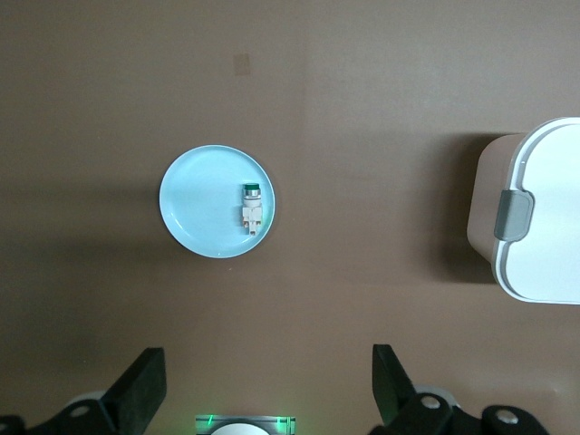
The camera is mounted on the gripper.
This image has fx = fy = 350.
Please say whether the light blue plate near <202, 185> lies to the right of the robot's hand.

no

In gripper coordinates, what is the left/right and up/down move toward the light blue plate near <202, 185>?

5.4 in left and 3.3 in up

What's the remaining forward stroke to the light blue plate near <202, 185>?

16.3 in

